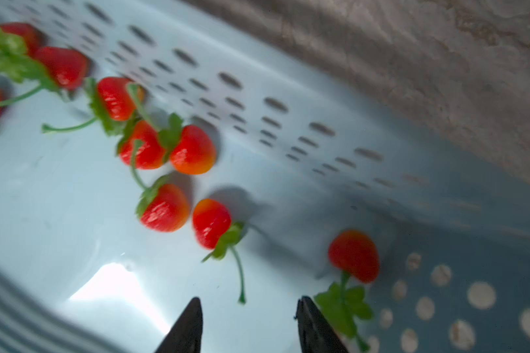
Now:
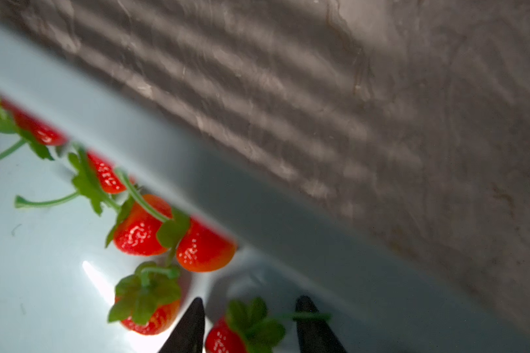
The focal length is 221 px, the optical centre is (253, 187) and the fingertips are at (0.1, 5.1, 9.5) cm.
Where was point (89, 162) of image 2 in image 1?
[100, 93]
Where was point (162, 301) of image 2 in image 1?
[165, 196]
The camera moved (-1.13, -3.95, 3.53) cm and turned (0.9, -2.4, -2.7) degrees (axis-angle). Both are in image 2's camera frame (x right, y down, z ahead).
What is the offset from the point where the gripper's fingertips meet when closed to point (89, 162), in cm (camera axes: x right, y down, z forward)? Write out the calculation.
Same point in image 1: (100, 93)
Lens distortion: small, but non-square pixels can throw off triangulation
Estimated depth ≈ 8.8 cm
Right of the camera = (x − centre x) × depth / focal length = (89 − 253) × 8.8 / 221 = -6.5 cm
Down from the camera = (y − centre y) × depth / focal length = (162 − 187) × 8.8 / 221 = -1.0 cm
Offset = (right, down, depth) − fingertips = (-6.5, -1.0, 8.8) − (0.1, 5.1, 9.5) = (-6.6, -6.1, -0.7) cm
Between the fingers? no
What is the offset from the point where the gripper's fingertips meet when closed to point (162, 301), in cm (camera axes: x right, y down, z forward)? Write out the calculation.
Same point in image 1: (165, 196)
Lens distortion: small
With the camera's turn undone = (165, 196) rotated by (-0.9, 2.4, 2.7) degrees = (175, 195)
Shift in y = 195 − 301 = -106 px
Pixels from centre = 195 − 187 = 8 px
Depth = (focal length × move down − pixels from centre × move ahead) / shift = (221 × (-3.95) − 8 × 3.53) / (-106) = (-872.95 − 28.24) / (-106) = -901.19 / (-106) = 8.5 cm
Right of the camera ≈ -3.5 cm
Down from the camera ≈ 4.1 cm
Offset = (right, down, depth) − fingertips = (-3.5, 4.1, 8.5) − (0.1, 5.1, 9.5) = (-3.6, -1.0, -1.0) cm
Between the fingers? maybe
